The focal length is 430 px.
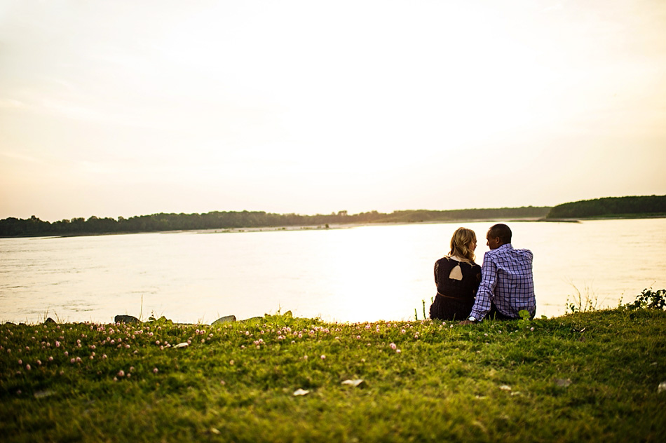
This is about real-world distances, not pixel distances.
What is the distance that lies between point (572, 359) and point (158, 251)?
167ft

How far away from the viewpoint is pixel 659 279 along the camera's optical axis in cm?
1927

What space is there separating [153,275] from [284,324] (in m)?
23.4

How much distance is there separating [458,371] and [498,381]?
0.54 metres

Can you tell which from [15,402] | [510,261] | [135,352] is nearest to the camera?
[15,402]

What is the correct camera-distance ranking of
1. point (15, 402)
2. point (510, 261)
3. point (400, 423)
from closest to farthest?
point (400, 423) < point (15, 402) < point (510, 261)

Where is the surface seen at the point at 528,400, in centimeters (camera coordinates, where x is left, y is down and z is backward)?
(-230, 210, -500)

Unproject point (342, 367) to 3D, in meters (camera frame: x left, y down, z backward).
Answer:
(-0.13, 2.02, -5.88)

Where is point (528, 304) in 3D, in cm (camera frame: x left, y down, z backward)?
(-401, 170, -875)

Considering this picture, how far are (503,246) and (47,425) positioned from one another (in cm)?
774

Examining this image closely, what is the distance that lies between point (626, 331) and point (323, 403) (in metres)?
6.38

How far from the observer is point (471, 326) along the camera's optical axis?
817cm

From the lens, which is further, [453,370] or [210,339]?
[210,339]

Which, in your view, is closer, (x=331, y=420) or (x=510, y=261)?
(x=331, y=420)

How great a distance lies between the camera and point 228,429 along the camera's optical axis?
4.30 m

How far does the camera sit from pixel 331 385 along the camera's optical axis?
5348 mm

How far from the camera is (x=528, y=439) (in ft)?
13.7

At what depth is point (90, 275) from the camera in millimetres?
28656

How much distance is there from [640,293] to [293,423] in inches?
684

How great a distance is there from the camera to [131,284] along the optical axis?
982 inches

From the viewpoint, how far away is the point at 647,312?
31.7 feet

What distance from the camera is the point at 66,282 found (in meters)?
24.9

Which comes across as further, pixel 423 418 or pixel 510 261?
pixel 510 261
